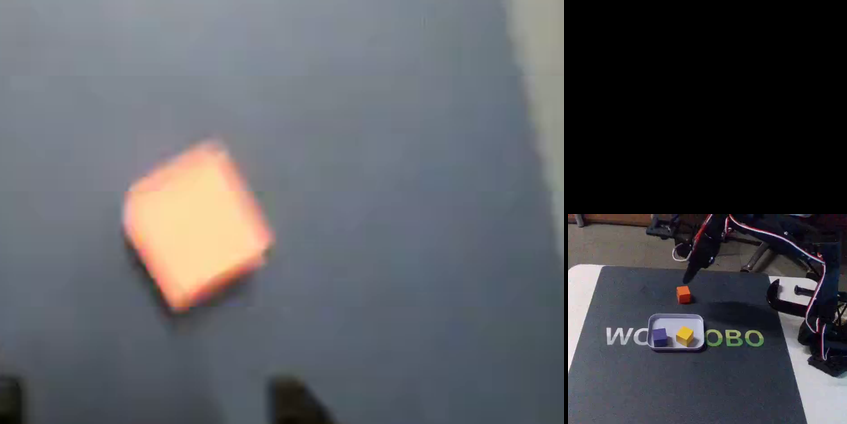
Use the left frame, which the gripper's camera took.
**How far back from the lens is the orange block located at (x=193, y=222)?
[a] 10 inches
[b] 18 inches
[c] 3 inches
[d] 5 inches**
[d] 5 inches

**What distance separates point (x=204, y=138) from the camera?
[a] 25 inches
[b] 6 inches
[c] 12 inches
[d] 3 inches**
[b] 6 inches

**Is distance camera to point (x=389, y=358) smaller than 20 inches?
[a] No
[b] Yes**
[b] Yes

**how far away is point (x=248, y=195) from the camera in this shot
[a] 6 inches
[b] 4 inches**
[a] 6 inches

